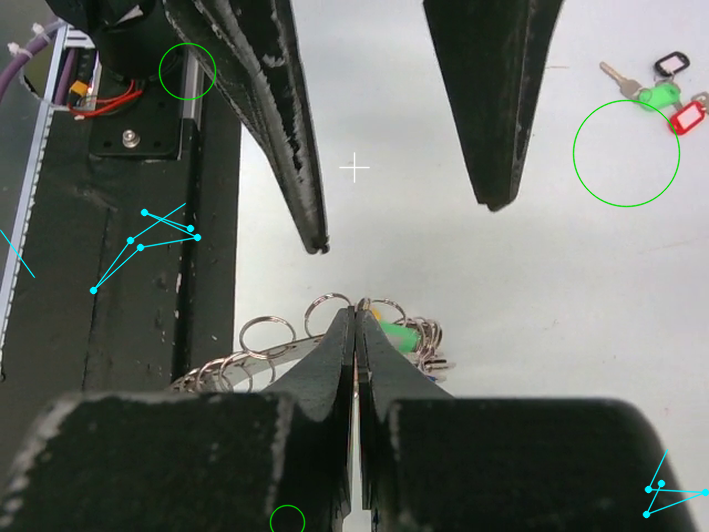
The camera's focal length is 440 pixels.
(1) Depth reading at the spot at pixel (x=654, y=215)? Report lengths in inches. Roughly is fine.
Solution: I'd estimate 15 in.
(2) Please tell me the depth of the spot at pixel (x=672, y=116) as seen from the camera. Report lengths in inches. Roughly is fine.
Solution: 17 in, roughly.
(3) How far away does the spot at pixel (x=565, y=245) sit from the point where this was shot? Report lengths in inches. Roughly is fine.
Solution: 15 in.
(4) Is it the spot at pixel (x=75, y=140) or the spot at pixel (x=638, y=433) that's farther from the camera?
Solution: That's the spot at pixel (x=75, y=140).
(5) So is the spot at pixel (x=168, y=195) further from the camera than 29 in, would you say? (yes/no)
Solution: no
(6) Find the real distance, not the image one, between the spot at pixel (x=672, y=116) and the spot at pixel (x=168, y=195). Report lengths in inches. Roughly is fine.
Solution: Straight line: 19 in.
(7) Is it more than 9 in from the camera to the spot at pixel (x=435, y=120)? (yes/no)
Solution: yes
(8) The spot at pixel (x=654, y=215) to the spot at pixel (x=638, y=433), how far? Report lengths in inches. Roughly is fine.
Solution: Somewhere around 17 in.
